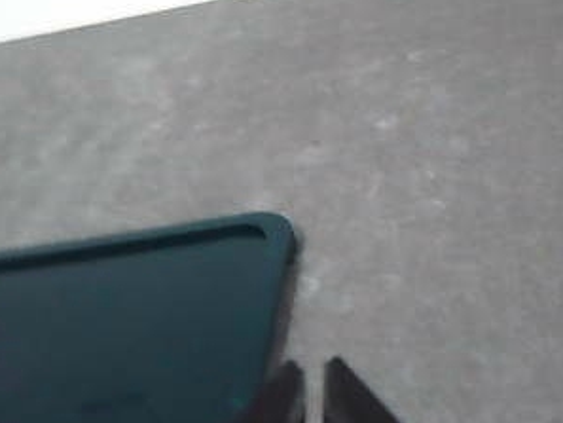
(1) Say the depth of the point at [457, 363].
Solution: approximately 29.9 cm
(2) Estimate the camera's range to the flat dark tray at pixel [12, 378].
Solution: approximately 35.7 cm
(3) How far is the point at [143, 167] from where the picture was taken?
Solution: approximately 49.0 cm
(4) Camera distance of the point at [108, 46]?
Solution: approximately 68.4 cm
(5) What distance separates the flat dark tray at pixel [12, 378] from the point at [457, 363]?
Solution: approximately 18.2 cm
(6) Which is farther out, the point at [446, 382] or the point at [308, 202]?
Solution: the point at [308, 202]
